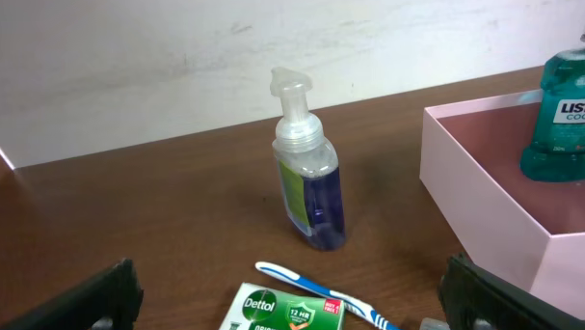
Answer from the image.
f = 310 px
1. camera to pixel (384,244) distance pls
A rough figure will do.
31 centimeters
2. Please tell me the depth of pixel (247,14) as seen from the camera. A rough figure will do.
53 centimeters
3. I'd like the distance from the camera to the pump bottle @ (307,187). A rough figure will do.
27 centimeters
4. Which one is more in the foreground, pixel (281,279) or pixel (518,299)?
pixel (518,299)
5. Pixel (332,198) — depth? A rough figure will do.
28 centimeters
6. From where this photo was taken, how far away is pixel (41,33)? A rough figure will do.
52 centimeters
